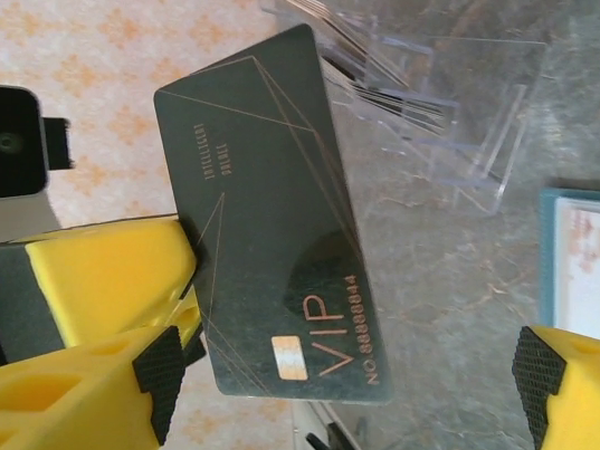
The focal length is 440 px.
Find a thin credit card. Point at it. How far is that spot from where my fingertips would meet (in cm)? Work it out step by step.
Where the fingertips would meet: at (348, 345), depth ≈ 9.3 cm
Thin credit card: at (291, 325), depth ≈ 10.5 cm
Forward = object depth − fingertip depth = 10.5 − 9.3 = 1.2 cm
Right of the fingertips ≈ -1.4 cm
Down from the fingertips ≈ -0.1 cm
Total distance = √(forward² + right² + down²) = √(1.2² + (-1.4)² + (-0.1)²) = 1.8 cm
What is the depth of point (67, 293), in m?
0.108
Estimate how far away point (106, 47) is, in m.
0.634
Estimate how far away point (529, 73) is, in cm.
22.4
